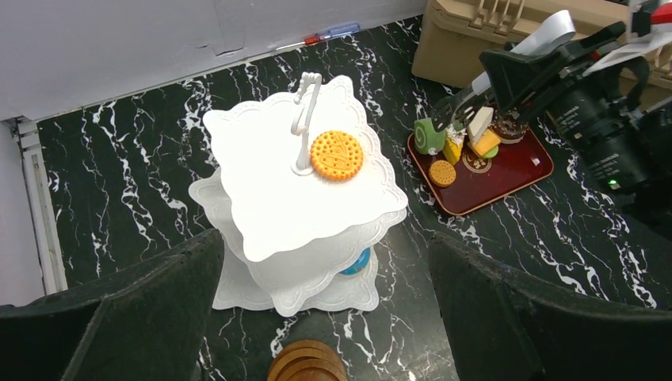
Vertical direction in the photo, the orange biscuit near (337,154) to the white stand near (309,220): down.
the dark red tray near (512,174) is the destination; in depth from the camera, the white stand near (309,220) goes farther
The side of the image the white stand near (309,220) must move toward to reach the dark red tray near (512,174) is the right.
